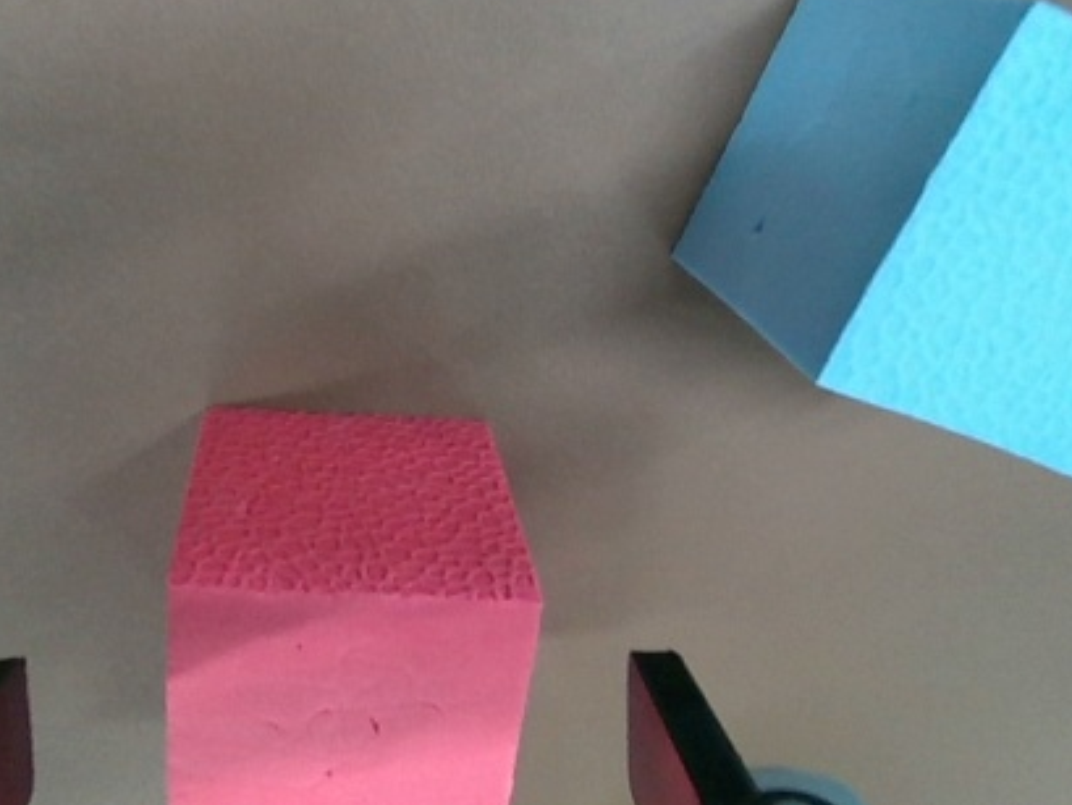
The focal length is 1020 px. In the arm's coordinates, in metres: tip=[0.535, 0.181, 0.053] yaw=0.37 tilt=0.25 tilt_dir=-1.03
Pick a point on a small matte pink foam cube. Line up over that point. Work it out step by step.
Small matte pink foam cube: at (352, 575)
Spot straight below the gripper: (330, 672)
Offset right in the picture ≈ 0.004 m
Offset up in the picture ≈ 0.015 m
Picture right, in the arm's axes = (cos(yaw), sin(yaw)) = (cos(0.37), sin(0.37)) = (0.932, 0.362)
Picture up, in the arm's axes = (-sin(yaw), cos(yaw)) = (-0.362, 0.932)
Move = offset right × picture right + offset up × picture up = 0.004 × (0.932, 0.362) + 0.015 × (-0.362, 0.932) = (-0.002, 0.015) m
New position = tip + move = (0.535, 0.181) + (-0.002, 0.015) = (0.533, 0.196) m
Distance to move = √((-0.002)² + 0.015²) = 0.015 m
Lined up to begin with (within 0.02 m)? 0.015 < 0.02, so yes
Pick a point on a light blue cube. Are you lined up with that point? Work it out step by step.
Light blue cube: at (963, 208)
Spot straight below the gripper: (330, 672)
Offset right in the picture ≈ 0.091 m
Offset up in the picture ≈ 0.075 m
Picture right, in the arm's axes = (cos(yaw), sin(yaw)) = (cos(0.37), sin(0.37)) = (0.932, 0.362)
Picture up, in the arm's axes = (-sin(yaw), cos(yaw)) = (-0.362, 0.932)
Move = offset right × picture right + offset up × picture up = 0.091 × (0.932, 0.362) + 0.075 × (-0.362, 0.932) = (0.058, 0.103) m
New position = tip + move = (0.535, 0.181) + (0.058, 0.103) = (0.593, 0.284) m
Distance to move = √(0.058² + 0.103²) = 0.118 m
Lined up (within 0.02 m)? 0.118 ≥ 0.02, so no
